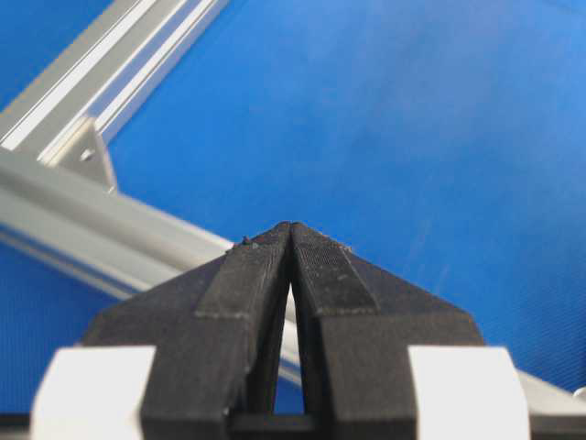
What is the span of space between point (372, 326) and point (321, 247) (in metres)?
0.05

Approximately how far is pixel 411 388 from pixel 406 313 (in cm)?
1.5

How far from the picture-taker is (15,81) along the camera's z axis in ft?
0.93

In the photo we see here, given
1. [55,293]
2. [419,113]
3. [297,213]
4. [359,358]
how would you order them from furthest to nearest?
[419,113] > [297,213] > [55,293] > [359,358]

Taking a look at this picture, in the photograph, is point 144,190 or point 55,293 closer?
point 55,293

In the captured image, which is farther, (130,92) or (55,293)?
(130,92)

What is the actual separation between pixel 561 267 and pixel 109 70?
21.1cm

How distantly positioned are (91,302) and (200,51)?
14.6 centimetres

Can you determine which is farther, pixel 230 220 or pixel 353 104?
pixel 353 104

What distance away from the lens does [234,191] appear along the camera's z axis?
0.833 ft

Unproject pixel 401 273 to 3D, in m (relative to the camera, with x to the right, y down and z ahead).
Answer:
(0.048, 0.023, 0.233)

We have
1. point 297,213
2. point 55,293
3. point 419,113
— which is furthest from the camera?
point 419,113

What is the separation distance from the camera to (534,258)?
238mm

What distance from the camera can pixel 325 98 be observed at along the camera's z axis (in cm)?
28.7

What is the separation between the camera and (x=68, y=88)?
253 millimetres

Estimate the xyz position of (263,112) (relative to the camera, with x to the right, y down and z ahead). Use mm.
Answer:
(-9, -50, 280)

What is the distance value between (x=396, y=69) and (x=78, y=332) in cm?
19.8

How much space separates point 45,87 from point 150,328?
0.21 meters

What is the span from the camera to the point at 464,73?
0.984 ft

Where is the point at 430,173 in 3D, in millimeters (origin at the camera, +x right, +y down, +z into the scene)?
(67, -19, 262)

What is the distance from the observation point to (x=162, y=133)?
0.27m

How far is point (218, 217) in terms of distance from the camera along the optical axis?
0.25 metres

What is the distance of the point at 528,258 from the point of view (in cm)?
23.8
